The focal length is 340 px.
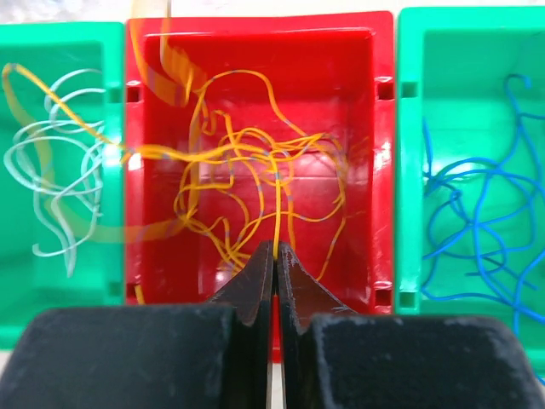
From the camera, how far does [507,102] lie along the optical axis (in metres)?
0.21

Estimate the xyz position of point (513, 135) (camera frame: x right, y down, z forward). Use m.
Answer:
(0.149, -0.047, 0.210)

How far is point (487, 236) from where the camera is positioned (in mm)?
212

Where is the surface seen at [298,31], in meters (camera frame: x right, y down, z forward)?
(0.008, -0.077, 0.144)

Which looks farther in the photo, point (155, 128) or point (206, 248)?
point (206, 248)

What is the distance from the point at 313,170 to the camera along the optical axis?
8.61 inches

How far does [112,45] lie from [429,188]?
19.3 cm

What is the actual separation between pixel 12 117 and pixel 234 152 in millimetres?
145

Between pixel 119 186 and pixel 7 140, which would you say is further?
pixel 7 140

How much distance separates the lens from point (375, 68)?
0.14 m

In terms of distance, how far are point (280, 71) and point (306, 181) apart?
7.2 cm

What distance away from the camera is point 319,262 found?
8.66 inches

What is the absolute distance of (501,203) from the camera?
211 millimetres

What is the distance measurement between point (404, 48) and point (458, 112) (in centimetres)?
9.5

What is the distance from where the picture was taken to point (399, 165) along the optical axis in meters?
0.14

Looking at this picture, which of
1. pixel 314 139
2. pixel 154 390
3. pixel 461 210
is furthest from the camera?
pixel 314 139

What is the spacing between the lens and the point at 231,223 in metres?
0.22

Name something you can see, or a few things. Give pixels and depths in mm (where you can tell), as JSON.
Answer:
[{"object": "red bin", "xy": [255, 21], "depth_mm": 146}, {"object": "single orange strand", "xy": [278, 204]}]
